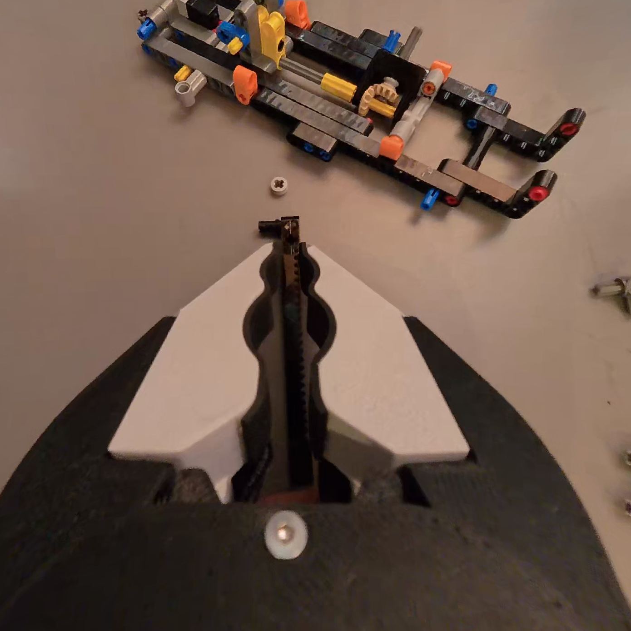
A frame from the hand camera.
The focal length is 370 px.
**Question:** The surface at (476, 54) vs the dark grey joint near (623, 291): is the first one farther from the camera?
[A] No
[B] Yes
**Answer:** [B]

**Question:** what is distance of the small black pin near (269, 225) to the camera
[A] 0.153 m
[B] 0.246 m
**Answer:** [A]

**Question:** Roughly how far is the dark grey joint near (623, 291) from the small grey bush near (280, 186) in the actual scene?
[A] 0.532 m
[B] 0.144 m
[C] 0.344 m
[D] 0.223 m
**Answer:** [B]

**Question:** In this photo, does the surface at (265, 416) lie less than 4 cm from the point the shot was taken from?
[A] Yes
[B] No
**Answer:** [B]

